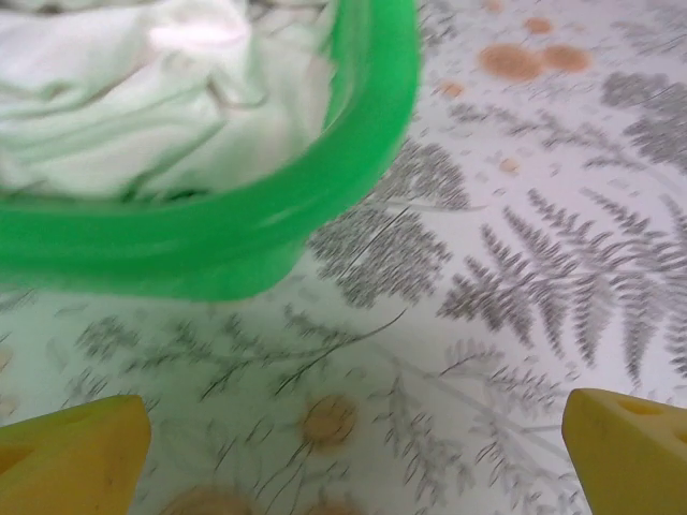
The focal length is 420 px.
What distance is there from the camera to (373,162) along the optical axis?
92 millimetres

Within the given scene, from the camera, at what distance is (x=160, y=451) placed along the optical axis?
0.477 ft

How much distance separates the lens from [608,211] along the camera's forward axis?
212mm

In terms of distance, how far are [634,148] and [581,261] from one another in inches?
3.70

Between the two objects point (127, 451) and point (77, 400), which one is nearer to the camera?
point (127, 451)

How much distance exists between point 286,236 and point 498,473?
0.399ft

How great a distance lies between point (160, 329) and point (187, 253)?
104mm

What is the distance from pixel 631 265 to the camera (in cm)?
19.5

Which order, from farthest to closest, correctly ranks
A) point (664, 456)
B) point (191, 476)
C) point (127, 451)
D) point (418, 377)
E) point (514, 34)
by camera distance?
1. point (514, 34)
2. point (418, 377)
3. point (191, 476)
4. point (127, 451)
5. point (664, 456)

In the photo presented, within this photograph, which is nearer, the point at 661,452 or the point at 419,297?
the point at 661,452

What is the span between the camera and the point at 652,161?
23.2cm

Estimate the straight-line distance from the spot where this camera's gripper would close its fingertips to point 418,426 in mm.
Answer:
71

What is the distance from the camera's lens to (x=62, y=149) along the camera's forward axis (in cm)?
15.1

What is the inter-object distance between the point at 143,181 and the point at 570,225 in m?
0.20

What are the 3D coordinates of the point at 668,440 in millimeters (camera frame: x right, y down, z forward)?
(52, 29, 67)

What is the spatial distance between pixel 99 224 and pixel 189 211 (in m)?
0.02

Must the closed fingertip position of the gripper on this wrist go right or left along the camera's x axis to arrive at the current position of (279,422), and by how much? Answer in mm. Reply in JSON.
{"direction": "left", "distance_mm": 26}

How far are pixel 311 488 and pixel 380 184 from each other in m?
0.14

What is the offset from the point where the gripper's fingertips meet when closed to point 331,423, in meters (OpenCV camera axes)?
(-0.008, 0.026, 0.059)

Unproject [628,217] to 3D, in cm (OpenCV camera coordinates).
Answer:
(14.3, -2.1, 21.0)

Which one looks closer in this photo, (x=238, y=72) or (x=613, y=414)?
(x=613, y=414)

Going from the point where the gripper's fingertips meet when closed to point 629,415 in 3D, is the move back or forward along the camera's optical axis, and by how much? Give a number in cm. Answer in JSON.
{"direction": "back", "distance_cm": 1.9}

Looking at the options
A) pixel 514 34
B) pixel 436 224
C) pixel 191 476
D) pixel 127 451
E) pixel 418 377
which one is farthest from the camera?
pixel 514 34

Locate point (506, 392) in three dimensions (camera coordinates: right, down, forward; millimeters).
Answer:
(62, 52, 162)

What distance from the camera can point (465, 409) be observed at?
0.518 feet

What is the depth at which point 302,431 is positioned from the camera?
15.1 centimetres

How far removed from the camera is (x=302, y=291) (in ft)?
0.59
